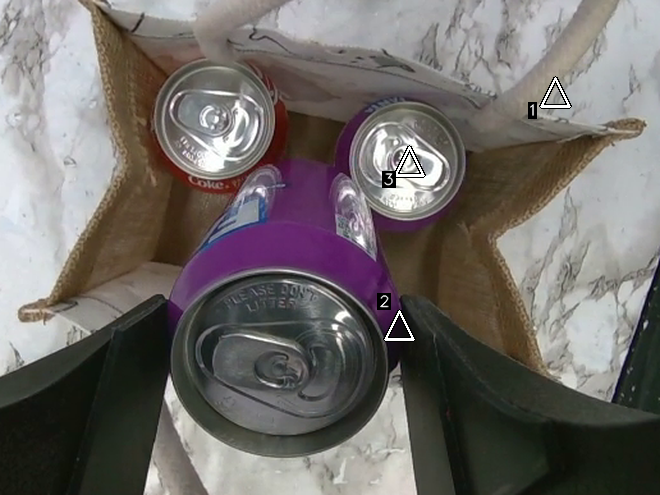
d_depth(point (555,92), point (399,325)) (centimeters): 22.3
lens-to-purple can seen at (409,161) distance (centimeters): 23.2
